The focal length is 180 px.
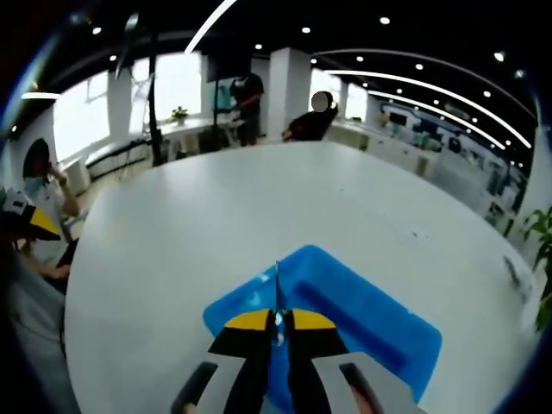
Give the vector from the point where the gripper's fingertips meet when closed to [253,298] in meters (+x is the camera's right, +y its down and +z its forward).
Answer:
(-0.025, 0.005, 0.017)

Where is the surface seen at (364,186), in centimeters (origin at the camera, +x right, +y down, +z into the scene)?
(23.6, -9.0, 45.8)

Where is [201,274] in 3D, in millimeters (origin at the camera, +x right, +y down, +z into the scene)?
(-93, 67, 201)

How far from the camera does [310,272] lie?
0.18 m

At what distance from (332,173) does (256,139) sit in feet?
7.24

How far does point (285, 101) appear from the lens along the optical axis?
318.7 centimetres

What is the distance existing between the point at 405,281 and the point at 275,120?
4.06 metres

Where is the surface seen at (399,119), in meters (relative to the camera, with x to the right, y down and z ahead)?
(3.284, -2.716, 3.595)

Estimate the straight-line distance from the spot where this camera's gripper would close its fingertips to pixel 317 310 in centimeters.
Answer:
6.6

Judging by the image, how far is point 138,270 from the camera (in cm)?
18.8

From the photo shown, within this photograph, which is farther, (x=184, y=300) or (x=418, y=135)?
(x=418, y=135)

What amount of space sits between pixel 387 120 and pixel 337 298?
5617 millimetres

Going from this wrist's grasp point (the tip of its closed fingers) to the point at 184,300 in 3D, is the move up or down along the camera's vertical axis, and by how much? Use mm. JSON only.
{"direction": "down", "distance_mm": 28}

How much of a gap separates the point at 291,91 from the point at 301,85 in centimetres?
30.3

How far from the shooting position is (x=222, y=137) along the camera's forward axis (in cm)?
205.3

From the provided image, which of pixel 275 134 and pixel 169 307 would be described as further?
pixel 275 134

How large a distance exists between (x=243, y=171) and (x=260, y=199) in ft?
0.55

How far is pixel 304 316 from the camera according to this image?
8.8 cm

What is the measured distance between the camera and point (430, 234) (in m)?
0.30

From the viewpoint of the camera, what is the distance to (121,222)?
0.27m

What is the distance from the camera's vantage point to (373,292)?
13.5 centimetres

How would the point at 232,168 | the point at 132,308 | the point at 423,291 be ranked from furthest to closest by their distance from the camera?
the point at 232,168 > the point at 423,291 > the point at 132,308

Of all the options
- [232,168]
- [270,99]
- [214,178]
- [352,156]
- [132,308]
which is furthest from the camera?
[270,99]

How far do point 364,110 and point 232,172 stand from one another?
20.006 feet

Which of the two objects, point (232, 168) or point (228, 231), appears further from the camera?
point (232, 168)

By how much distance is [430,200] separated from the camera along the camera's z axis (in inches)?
17.67

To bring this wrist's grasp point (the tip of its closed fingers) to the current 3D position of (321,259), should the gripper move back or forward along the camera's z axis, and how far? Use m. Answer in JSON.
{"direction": "forward", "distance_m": 0.044}
